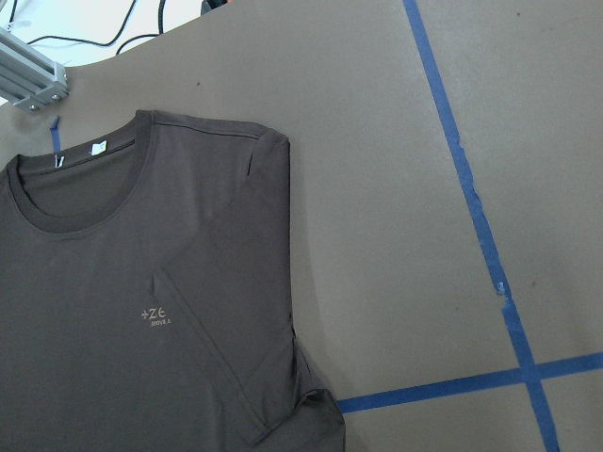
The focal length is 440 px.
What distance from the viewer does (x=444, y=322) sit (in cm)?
32.0

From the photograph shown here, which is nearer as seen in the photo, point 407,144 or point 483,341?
point 483,341

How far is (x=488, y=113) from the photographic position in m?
0.343

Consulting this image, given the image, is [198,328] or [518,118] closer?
[518,118]

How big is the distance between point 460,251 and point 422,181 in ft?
0.208

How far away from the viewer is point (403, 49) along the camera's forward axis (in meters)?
0.379

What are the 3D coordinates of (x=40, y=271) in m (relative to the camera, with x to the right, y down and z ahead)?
(-0.275, 0.050, 0.457)

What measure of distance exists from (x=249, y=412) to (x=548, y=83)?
34.7 centimetres

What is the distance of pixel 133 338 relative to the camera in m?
0.402

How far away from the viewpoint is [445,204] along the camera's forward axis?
0.339 meters

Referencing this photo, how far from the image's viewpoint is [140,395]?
38.6 centimetres

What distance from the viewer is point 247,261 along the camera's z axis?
37.8 centimetres

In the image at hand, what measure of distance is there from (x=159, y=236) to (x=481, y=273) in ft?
0.939

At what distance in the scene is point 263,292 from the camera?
1.204ft

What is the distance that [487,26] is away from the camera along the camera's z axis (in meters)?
0.359

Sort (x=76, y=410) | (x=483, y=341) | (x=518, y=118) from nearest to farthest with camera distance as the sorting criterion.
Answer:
(x=483, y=341), (x=518, y=118), (x=76, y=410)

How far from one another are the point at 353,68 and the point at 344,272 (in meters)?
0.183

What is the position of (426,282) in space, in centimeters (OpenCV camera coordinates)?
(9.4, 4.4, 33.0)

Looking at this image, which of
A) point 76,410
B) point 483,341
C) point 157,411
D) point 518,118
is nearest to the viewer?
point 483,341

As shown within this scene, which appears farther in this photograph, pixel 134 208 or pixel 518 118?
pixel 134 208

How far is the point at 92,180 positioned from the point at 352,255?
0.293 m

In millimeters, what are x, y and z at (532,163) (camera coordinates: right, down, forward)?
(172, -46, 325)

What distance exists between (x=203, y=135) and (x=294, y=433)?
0.280 meters
